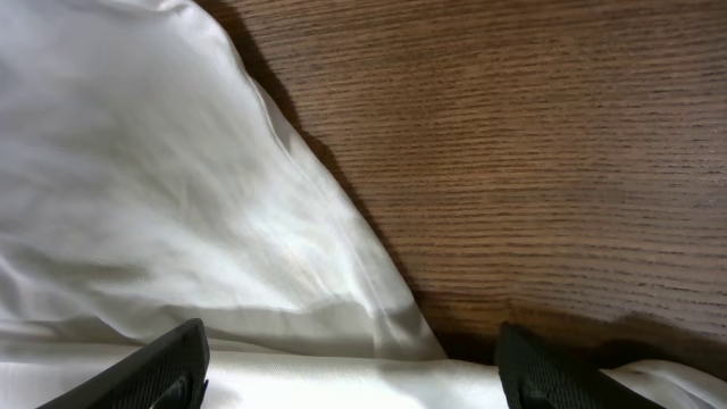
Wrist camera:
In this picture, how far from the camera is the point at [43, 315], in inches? 7.4 inches.
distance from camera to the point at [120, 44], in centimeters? 14.8 centimeters.
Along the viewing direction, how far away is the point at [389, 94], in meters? 0.128 meters.
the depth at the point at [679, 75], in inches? 4.3 inches.
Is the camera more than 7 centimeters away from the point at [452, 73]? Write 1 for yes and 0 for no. 1
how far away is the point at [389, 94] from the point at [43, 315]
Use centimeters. 20.6 centimeters.
